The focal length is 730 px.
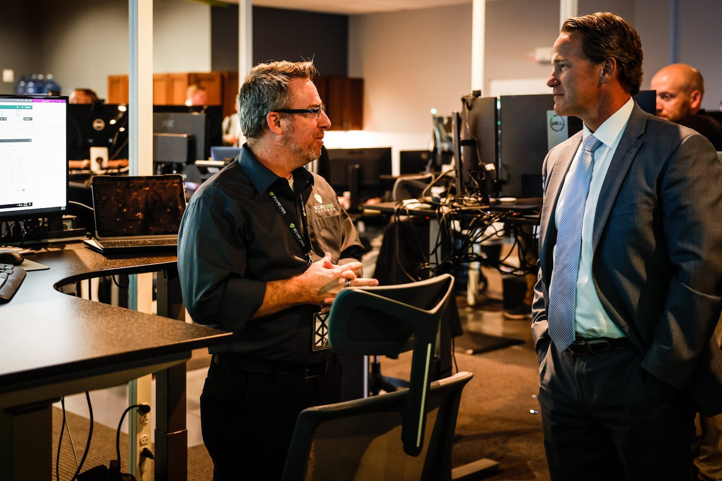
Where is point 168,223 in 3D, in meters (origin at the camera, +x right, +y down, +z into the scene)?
(-0.64, -0.06, 2.39)

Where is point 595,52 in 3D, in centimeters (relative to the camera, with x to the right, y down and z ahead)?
(53, -43, 165)

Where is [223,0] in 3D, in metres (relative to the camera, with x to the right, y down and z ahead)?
(-1.72, -3.01, 9.09)

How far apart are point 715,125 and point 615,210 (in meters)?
2.25

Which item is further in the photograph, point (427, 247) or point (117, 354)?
point (427, 247)

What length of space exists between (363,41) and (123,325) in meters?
9.51

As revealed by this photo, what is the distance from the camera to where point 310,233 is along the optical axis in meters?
1.88

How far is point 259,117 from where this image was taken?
5.95 feet

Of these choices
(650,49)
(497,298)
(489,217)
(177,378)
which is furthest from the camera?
(650,49)

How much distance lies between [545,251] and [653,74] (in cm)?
663

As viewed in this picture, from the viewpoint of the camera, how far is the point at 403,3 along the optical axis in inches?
367

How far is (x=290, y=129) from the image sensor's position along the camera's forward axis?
1804 millimetres

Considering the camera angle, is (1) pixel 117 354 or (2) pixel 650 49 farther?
(2) pixel 650 49

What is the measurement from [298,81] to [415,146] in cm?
823

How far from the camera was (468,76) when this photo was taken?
30.1 ft

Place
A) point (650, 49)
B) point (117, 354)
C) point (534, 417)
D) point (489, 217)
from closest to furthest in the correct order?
point (117, 354)
point (489, 217)
point (534, 417)
point (650, 49)

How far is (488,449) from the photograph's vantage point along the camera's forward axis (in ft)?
10.3

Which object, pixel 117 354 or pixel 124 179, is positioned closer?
pixel 117 354

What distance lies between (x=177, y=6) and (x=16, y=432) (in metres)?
9.01

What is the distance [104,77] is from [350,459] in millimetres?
10302

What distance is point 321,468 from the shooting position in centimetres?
118

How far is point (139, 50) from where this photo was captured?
2.50 meters

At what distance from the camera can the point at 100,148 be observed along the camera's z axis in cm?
467
